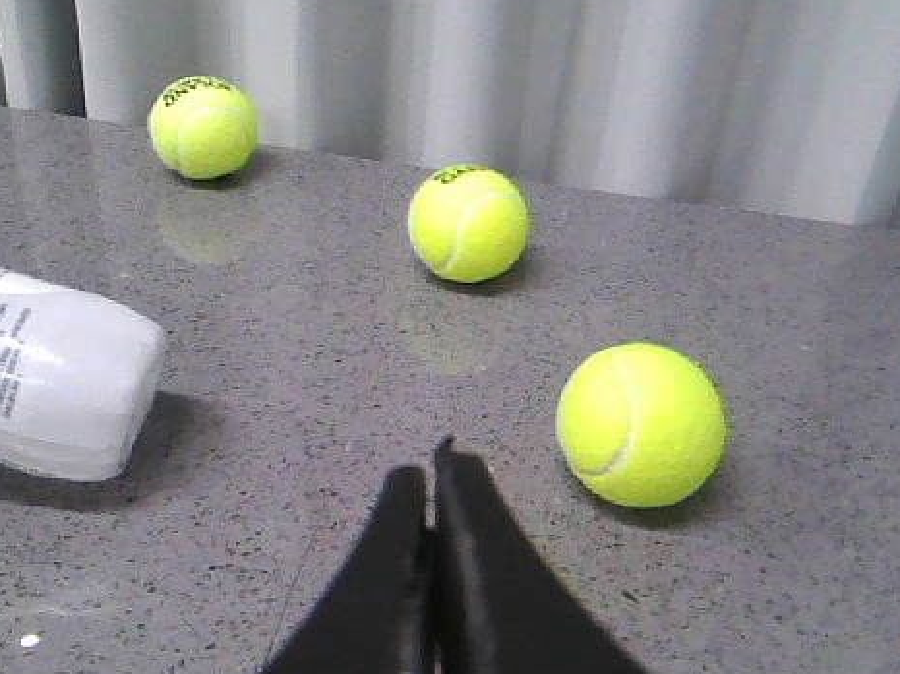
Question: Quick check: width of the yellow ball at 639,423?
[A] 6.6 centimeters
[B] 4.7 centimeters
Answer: A

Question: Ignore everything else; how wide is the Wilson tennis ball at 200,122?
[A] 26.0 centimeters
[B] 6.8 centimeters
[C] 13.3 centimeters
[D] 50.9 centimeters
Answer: B

